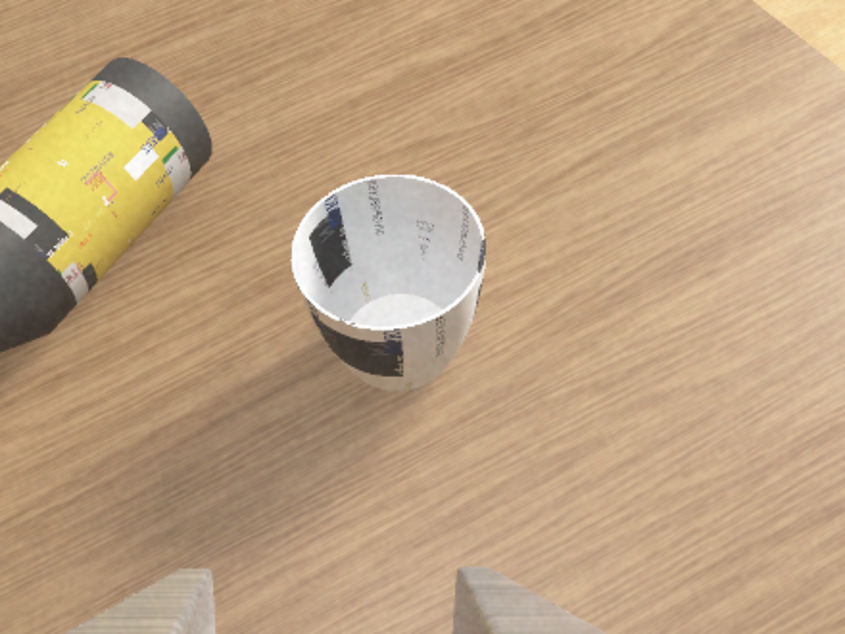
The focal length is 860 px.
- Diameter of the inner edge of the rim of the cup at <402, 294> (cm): 6.1 cm
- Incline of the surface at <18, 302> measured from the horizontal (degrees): 71 degrees
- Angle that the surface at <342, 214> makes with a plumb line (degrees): 4 degrees
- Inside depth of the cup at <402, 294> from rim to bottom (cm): 5.5 cm
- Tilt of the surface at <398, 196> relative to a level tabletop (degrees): 87 degrees
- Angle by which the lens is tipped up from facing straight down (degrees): 34 degrees
